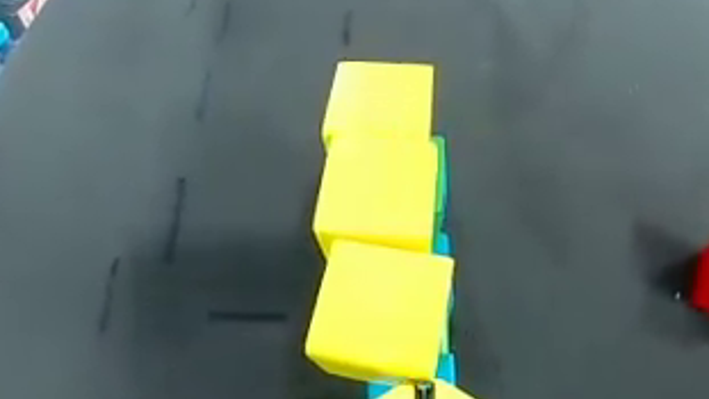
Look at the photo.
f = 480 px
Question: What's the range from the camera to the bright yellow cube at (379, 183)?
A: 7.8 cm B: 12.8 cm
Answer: B: 12.8 cm

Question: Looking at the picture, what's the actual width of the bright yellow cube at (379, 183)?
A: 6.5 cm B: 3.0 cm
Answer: B: 3.0 cm

